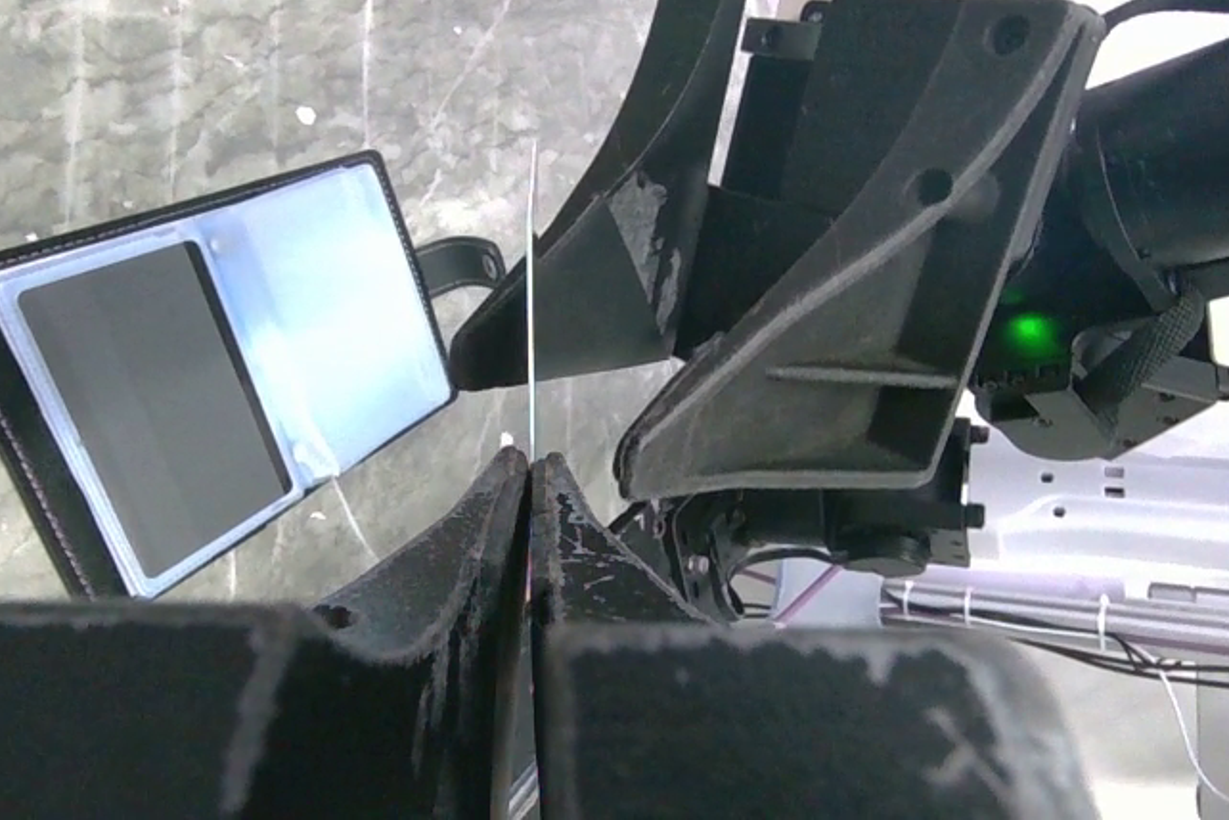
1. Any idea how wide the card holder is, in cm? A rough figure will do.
~10 cm
